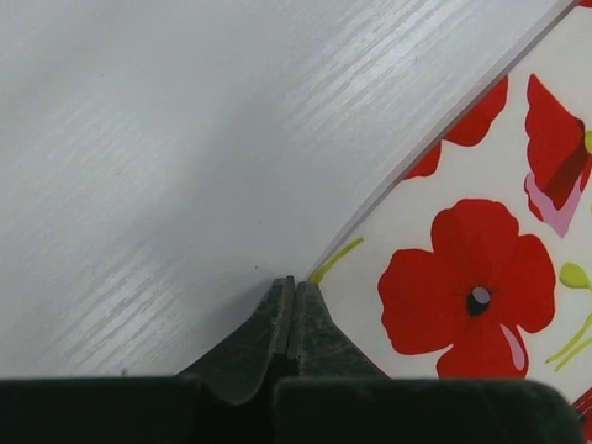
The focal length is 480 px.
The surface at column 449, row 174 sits 5.9 in from the camera.
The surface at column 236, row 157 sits 5.6 in from the camera.
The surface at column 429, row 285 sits 5.9 in from the camera.
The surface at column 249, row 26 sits 5.5 in from the camera.
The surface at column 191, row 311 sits 5.8 in from the camera.
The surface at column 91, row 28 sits 5.3 in from the camera.
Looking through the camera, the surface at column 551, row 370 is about 6.1 in away.
